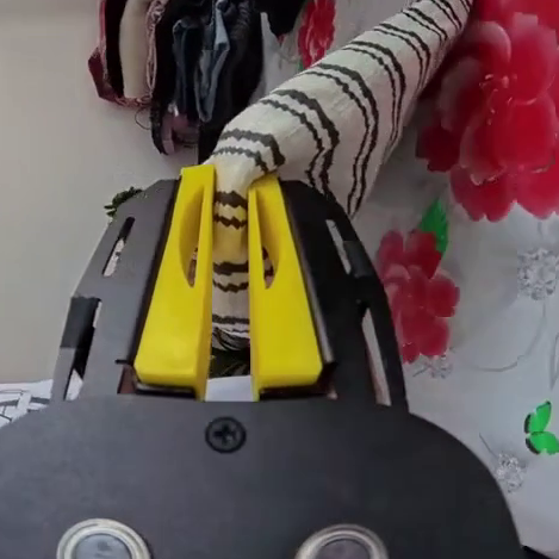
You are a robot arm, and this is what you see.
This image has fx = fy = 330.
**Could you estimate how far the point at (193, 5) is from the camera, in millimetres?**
572 millimetres.

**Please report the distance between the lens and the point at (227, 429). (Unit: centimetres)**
5.7 centimetres.

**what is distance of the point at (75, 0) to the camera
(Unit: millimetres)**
1229 millimetres.

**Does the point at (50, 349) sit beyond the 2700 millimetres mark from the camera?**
No.

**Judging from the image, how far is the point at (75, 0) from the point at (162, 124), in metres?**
1.109 metres.

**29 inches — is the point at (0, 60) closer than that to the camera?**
No.

